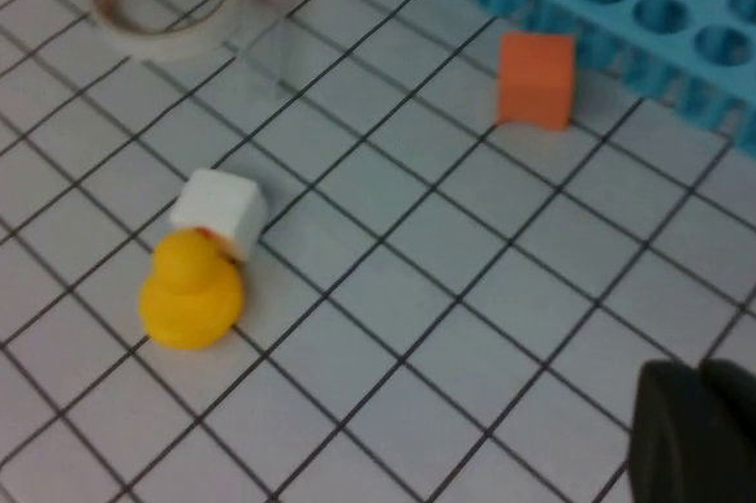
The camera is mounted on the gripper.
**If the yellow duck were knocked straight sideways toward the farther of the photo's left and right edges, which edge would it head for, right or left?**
right

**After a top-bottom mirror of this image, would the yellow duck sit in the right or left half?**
left

